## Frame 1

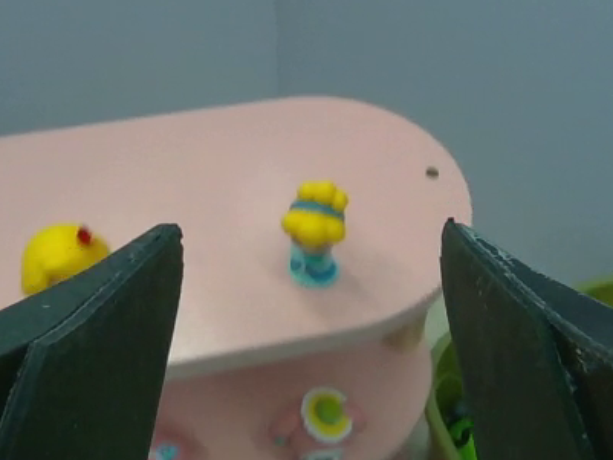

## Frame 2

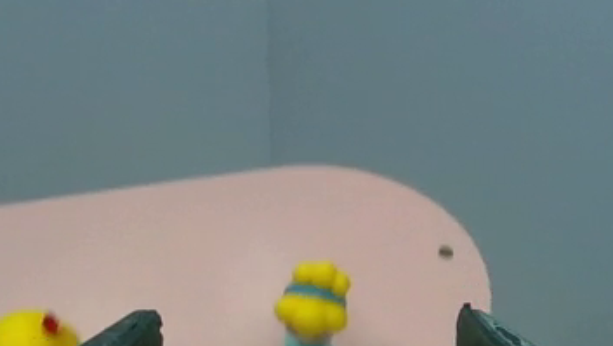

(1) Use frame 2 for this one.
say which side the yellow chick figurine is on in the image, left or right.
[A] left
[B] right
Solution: [A] left
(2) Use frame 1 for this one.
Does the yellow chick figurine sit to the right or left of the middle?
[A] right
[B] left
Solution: [B] left
